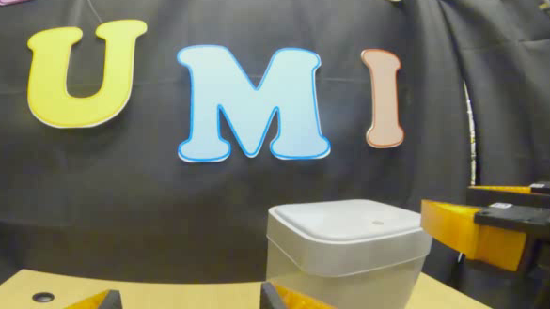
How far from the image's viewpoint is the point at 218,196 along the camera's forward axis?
74.5 centimetres

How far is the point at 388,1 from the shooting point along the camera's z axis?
0.92 meters

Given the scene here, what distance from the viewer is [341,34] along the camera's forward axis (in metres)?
0.82

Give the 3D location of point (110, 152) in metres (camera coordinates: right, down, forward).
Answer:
(-0.397, -0.007, 0.653)

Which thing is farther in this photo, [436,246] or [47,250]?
[436,246]

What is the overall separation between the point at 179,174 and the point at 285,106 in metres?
0.33

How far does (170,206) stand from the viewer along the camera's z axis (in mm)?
706

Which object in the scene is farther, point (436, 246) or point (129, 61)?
point (436, 246)

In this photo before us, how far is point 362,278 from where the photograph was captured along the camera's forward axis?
1.159 feet

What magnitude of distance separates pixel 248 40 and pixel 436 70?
725 millimetres

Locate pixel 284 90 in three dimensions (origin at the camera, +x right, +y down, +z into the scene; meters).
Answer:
(0.030, -0.186, 0.767)

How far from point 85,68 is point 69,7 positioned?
0.768 ft

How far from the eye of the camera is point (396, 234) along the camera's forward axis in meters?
0.37

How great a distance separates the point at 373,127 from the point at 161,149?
0.59 meters

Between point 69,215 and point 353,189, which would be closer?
point 69,215

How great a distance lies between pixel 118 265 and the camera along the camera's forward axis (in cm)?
66.9

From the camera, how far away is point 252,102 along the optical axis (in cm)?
74.6

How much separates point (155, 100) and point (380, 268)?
2.084 feet

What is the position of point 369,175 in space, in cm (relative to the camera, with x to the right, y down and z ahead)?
(28.6, 6.6, 86.6)

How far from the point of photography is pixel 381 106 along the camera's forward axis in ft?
2.81

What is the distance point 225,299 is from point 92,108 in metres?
0.64
